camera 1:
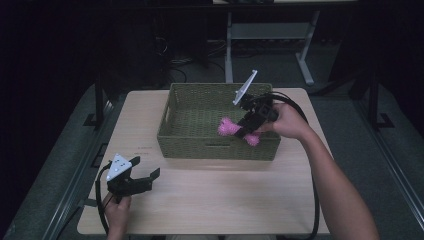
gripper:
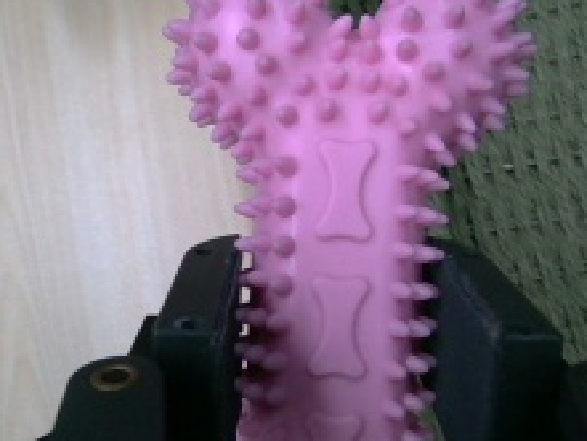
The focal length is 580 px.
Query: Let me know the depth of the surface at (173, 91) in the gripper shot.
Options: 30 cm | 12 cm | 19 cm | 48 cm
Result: 30 cm
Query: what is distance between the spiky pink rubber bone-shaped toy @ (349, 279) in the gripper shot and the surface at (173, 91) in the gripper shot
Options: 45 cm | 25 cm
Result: 25 cm
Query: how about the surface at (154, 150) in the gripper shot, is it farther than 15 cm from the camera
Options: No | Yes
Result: Yes
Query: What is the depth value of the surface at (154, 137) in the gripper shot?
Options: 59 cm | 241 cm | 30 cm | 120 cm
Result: 30 cm
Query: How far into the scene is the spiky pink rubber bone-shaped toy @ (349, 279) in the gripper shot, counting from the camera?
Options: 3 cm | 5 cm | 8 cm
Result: 8 cm
